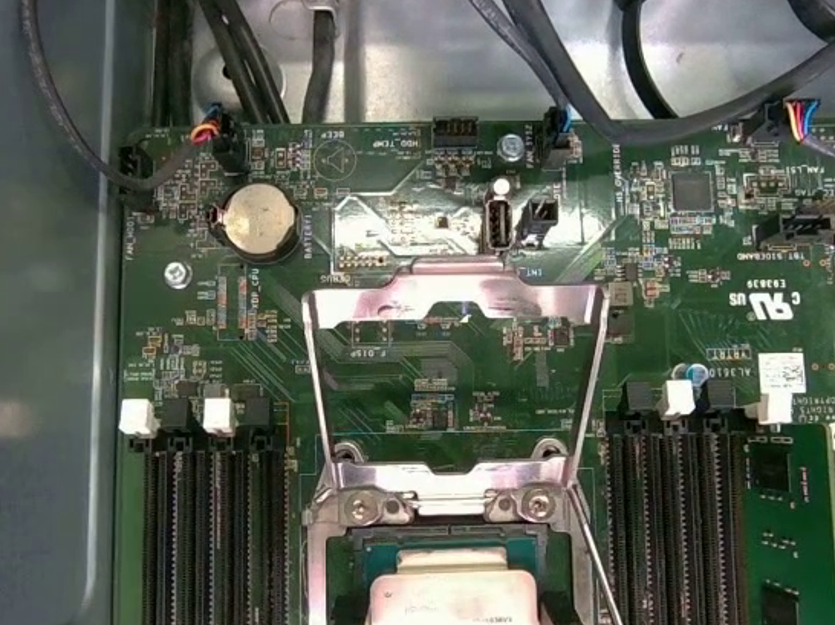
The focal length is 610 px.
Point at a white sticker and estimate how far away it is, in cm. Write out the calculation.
Pixel: (782, 369)
Opposite edges: (759, 373), (805, 373)
Apparent size = 805 - 759 = 46 px
True size ~ 1.3 cm
Distance from the camera = focal length * true size / apparent size = 610 * 1.3 / 46 = 17.2 cm
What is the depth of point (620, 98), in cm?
19.0
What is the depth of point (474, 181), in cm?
17.3
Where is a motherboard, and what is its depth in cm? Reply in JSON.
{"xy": [748, 460], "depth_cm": 15.6}
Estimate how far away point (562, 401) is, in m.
0.167
